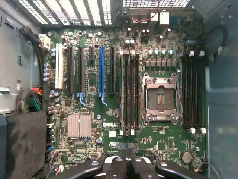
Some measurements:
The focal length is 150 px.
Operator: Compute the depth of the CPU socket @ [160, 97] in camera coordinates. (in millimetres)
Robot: 291
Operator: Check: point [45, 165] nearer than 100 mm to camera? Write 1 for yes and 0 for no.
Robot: 0
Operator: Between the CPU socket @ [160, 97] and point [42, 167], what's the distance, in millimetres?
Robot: 254
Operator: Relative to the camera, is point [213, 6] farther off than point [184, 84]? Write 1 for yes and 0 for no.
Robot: 0
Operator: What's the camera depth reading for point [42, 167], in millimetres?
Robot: 259
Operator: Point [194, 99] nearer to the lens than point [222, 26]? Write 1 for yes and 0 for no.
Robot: 0
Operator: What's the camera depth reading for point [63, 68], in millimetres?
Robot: 292
